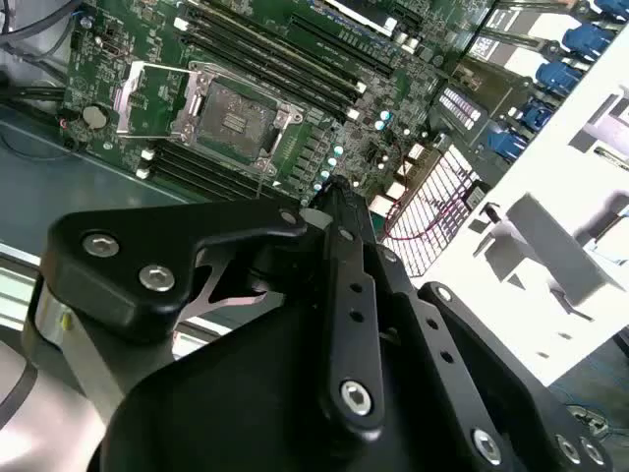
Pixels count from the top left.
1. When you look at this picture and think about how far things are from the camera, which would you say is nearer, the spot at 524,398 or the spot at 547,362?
the spot at 524,398
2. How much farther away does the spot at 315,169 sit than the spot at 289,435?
11.8 in
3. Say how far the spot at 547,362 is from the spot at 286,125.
18.4 in
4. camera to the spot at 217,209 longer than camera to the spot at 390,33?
no
